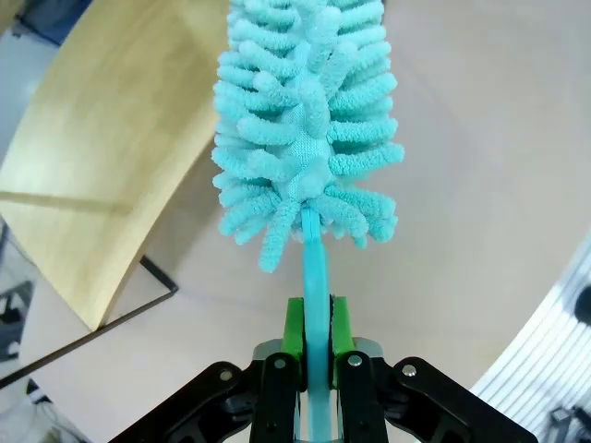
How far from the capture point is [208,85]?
0.210m

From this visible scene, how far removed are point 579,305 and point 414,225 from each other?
435 millimetres

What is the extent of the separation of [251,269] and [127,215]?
7.25 inches

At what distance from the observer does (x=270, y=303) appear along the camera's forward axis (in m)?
0.386

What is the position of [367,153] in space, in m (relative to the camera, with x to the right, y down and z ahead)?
(0.028, -0.028, 0.127)

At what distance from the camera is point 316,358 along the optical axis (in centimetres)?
11.8

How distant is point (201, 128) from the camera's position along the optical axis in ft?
0.701

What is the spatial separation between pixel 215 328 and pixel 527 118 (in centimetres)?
47.0

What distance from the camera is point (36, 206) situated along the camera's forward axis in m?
0.238

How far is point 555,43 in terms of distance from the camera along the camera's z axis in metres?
0.309

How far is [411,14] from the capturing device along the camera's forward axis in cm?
33.6

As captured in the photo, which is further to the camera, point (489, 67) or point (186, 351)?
point (186, 351)

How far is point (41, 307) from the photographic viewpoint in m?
0.438

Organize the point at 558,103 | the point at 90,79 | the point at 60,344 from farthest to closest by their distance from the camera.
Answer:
the point at 60,344
the point at 558,103
the point at 90,79

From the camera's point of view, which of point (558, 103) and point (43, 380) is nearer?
point (558, 103)

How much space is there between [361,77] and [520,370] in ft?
2.051

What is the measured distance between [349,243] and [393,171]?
94 millimetres

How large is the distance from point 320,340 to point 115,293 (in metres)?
0.195

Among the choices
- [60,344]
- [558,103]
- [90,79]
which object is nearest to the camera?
[90,79]

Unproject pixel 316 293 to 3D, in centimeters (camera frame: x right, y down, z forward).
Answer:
(0.8, 2.5, 12.5)

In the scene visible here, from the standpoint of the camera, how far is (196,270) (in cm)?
39.4

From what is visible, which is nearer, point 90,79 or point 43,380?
point 90,79

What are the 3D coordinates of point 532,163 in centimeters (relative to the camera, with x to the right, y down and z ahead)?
(28.8, -7.6, 33.2)
